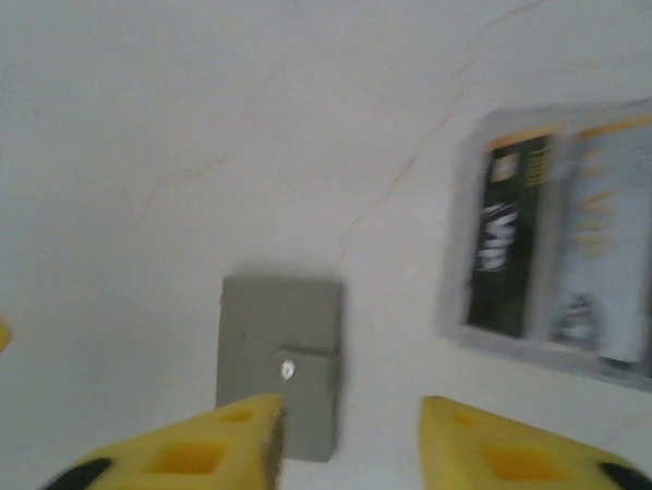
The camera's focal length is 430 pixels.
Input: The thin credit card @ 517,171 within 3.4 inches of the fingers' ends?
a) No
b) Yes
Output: a)
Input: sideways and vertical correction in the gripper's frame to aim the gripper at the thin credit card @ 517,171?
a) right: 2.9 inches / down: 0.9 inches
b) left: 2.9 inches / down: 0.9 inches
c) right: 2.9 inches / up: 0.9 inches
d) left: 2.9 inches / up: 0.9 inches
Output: c)
